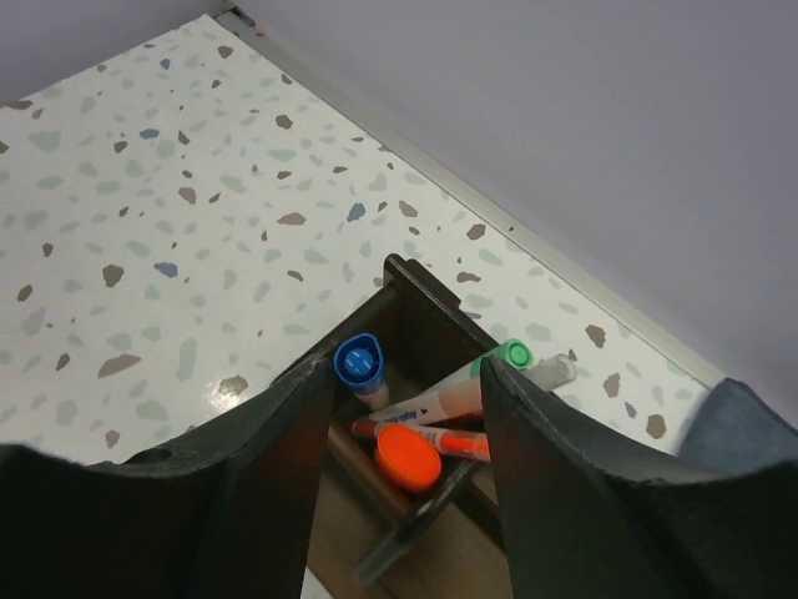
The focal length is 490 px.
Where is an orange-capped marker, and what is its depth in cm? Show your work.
Location: (405, 456)
Endpoints: (378, 436), (435, 480)
Size in pixels = sqrt((435 - 378)^2 + (480 - 436)^2) = 72 px
Real size: about 2.6 cm
Depth = focal length * real size / size in pixels = 490 * 2.6 / 72 = 17.7 cm
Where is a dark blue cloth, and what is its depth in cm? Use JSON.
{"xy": [736, 436], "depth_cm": 34.3}
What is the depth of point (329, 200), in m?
0.42
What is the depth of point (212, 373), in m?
0.34
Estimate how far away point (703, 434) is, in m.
0.34
